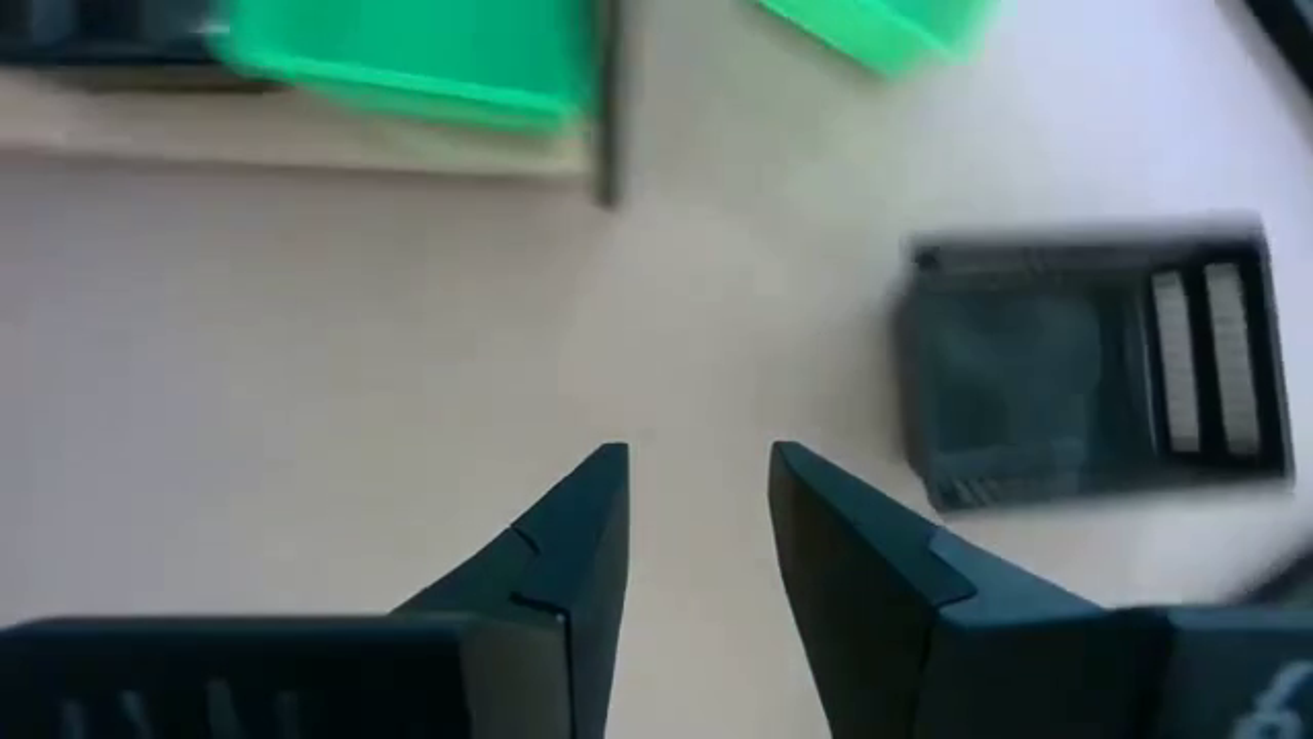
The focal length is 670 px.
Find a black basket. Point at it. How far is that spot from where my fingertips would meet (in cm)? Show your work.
Where the fingertips would meet: at (718, 479), depth ≈ 10.9 cm
Black basket: at (1092, 347), depth ≈ 32.8 cm
Ahead = object depth − fingertip depth = 32.8 − 10.9 = 21.9 cm
Right of the fingertips ≈ 20.7 cm
Down from the fingertips ≈ -2.7 cm
Straight-line distance = √(ahead² + right² + down²) = √(21.9² + 20.7² + (-2.7)²) = 30.3 cm
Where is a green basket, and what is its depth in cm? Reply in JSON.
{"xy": [891, 31], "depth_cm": 29.4}
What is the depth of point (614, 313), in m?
0.317
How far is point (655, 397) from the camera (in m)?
0.315
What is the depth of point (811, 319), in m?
0.321
